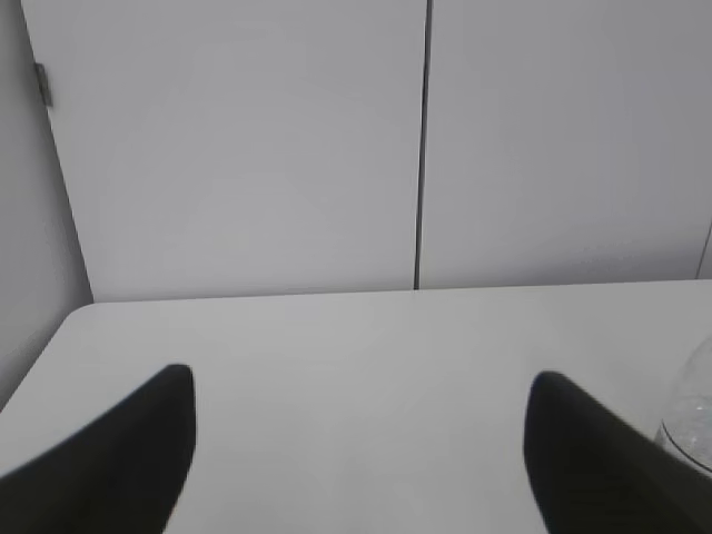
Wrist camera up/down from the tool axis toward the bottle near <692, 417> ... down
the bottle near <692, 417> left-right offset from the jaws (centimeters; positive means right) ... +18
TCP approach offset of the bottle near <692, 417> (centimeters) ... 15
